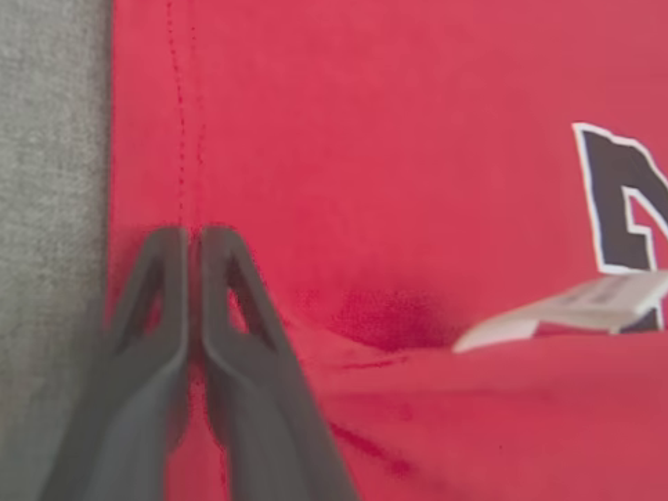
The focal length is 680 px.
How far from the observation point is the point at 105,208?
106 mm

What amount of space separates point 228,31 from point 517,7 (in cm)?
10.6

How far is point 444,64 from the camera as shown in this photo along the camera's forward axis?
0.17 metres

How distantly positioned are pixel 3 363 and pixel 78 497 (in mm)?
40

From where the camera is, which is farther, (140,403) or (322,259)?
(322,259)

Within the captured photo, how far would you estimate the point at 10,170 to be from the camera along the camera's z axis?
0.317 ft

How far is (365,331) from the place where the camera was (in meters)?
0.14

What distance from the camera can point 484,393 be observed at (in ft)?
0.50

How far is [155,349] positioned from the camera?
0.258ft

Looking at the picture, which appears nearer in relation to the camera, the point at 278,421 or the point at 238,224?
the point at 278,421

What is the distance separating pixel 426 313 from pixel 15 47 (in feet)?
0.32

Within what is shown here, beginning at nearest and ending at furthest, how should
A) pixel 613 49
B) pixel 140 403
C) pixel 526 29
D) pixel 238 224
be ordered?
pixel 140 403 < pixel 238 224 < pixel 526 29 < pixel 613 49

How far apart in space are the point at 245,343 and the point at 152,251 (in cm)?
2.3

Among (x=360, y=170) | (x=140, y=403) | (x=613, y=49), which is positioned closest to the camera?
(x=140, y=403)

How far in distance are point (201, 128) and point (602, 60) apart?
0.514 feet

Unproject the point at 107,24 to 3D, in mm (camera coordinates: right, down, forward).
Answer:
(-40, -40, 113)

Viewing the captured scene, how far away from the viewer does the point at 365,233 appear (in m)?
0.14

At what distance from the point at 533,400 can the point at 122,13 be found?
0.397 ft

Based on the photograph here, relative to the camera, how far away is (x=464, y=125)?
17.3 centimetres

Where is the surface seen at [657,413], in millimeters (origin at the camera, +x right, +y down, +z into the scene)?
(84, 43, 200)

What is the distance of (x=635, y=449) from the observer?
0.620 ft

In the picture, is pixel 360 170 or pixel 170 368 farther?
pixel 360 170

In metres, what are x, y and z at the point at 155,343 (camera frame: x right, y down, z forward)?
(-0.021, 0.011, 0.080)
